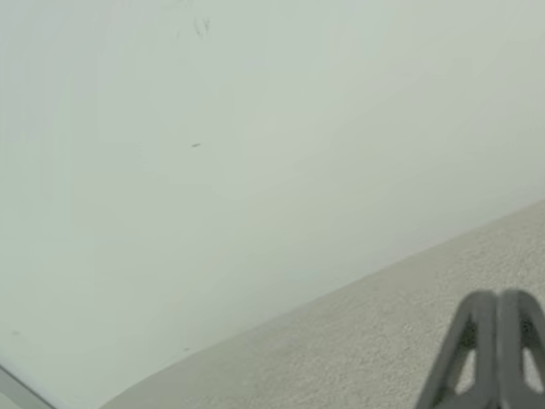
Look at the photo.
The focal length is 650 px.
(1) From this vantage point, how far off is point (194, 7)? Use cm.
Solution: Approx. 71.8 cm.
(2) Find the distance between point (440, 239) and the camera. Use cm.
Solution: Approx. 72.5 cm.
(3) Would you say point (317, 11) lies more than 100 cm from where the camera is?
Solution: No.
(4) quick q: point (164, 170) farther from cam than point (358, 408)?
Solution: Yes.
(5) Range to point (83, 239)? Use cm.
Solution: Approx. 96.7 cm.
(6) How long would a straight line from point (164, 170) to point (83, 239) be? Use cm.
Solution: Approx. 18.9 cm.
